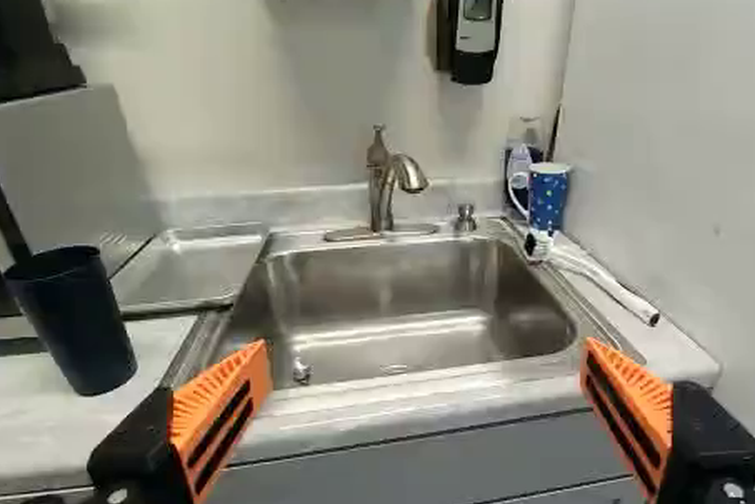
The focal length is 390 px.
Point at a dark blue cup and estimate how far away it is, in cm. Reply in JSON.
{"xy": [70, 327], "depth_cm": 40.6}
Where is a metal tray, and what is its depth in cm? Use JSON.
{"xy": [187, 272], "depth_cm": 69.4}
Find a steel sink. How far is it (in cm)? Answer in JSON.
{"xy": [407, 319], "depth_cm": 85.2}
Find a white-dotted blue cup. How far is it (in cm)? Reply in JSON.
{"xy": [547, 197], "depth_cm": 79.0}
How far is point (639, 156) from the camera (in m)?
0.603
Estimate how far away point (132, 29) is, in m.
0.685
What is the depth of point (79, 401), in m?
0.445
